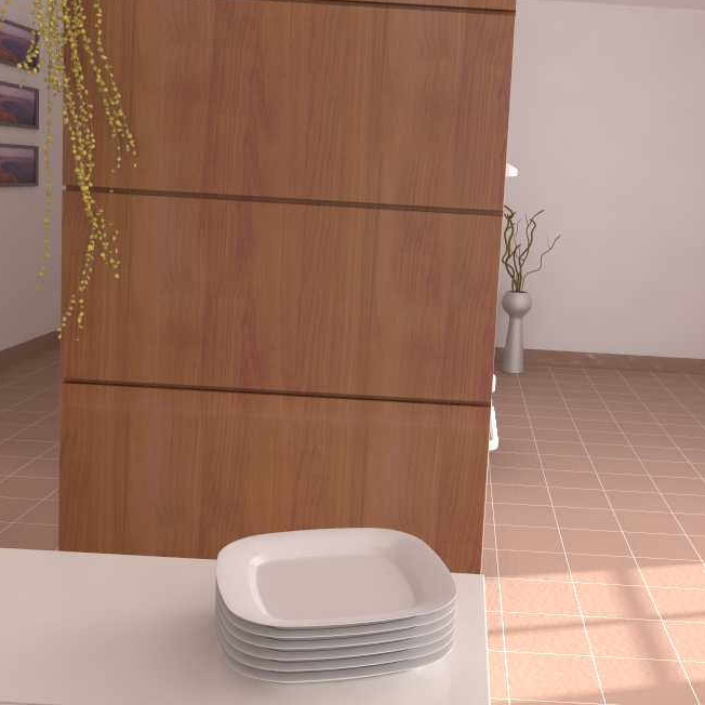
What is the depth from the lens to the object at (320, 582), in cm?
95.7
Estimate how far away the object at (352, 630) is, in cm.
96.0
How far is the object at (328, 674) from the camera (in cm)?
96.3
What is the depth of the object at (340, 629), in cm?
95.9
